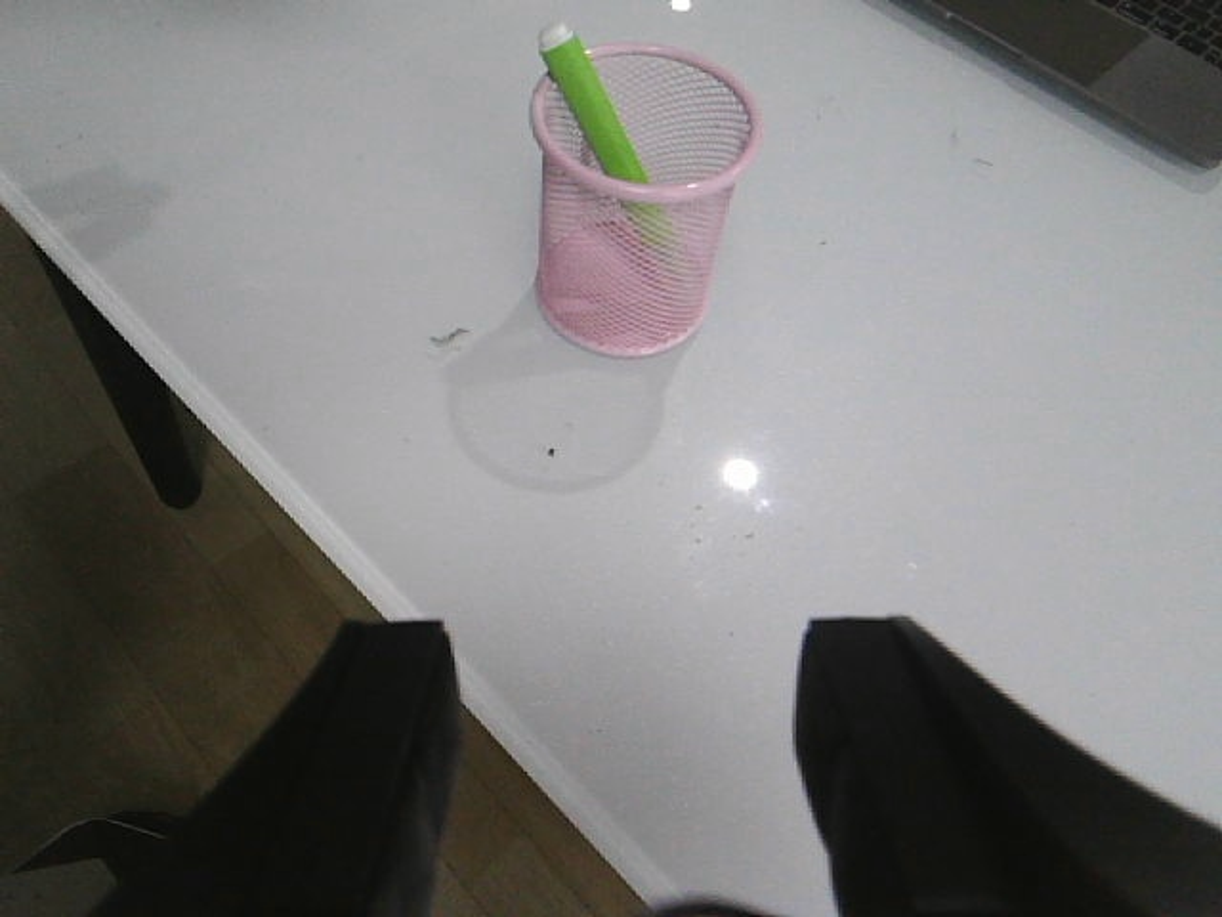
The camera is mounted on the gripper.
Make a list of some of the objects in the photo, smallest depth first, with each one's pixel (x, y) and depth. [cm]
green marker: [564, 54], 35.8 cm
pink mesh pen holder: [625, 268], 37.9 cm
gray laptop: [1154, 65], 56.8 cm

